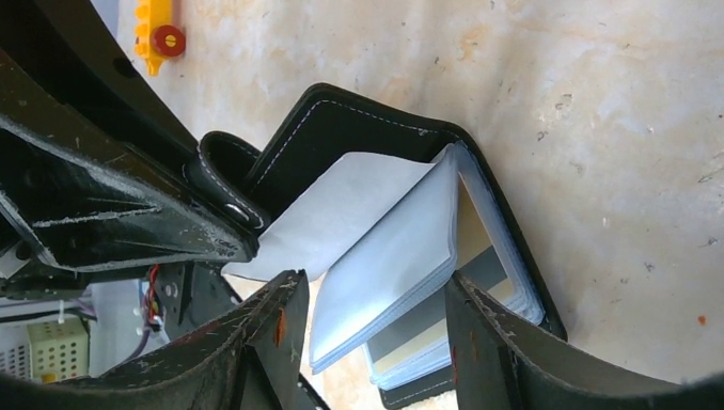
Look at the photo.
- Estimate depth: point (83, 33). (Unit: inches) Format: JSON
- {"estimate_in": 6.7}
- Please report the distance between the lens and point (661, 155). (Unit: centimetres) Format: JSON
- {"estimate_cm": 12.9}
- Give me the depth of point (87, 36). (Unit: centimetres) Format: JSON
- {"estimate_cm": 17.1}
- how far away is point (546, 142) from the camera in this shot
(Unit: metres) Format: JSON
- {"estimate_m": 0.158}
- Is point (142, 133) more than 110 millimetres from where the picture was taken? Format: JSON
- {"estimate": true}
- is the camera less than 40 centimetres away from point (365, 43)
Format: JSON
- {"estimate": true}
